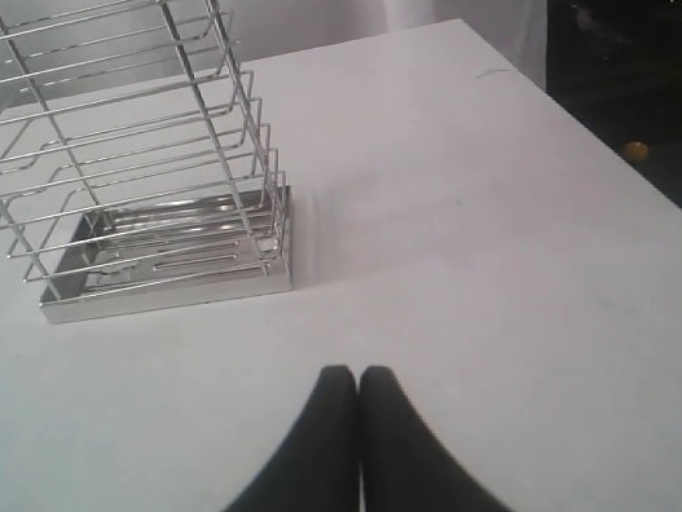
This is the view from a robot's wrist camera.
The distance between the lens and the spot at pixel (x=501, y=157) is 46.2 cm.
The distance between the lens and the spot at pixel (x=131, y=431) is 31.8 cm.
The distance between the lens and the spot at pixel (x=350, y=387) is 10.4 cm.
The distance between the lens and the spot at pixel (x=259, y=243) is 41.4 cm.
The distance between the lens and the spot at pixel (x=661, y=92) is 191.9 cm.
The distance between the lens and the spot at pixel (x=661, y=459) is 26.4 cm.
